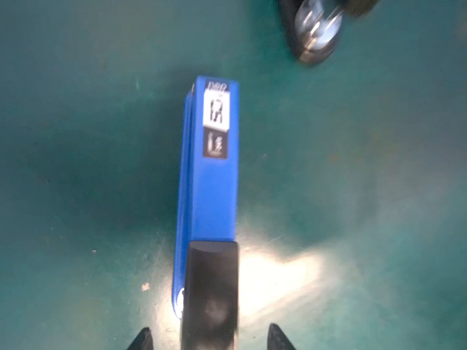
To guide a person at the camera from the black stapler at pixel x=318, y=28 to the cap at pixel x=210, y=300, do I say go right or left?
Left.
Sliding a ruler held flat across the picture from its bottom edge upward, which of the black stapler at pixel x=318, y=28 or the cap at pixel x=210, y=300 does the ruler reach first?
The cap.
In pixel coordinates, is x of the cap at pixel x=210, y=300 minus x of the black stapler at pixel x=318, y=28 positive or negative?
Negative.
